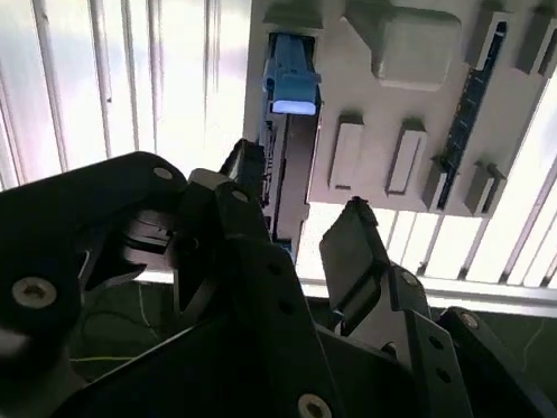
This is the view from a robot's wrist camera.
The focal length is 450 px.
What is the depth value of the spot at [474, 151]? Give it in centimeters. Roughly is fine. Approx. 34 centimeters.
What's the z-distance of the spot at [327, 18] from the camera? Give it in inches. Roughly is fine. Approx. 12 inches.
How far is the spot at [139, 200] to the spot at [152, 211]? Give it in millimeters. Approx. 6 millimeters.
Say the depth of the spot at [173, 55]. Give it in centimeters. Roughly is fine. Approx. 32 centimeters.
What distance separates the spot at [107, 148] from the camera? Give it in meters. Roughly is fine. Approx. 0.36 meters.
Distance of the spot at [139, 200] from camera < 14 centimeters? Yes.
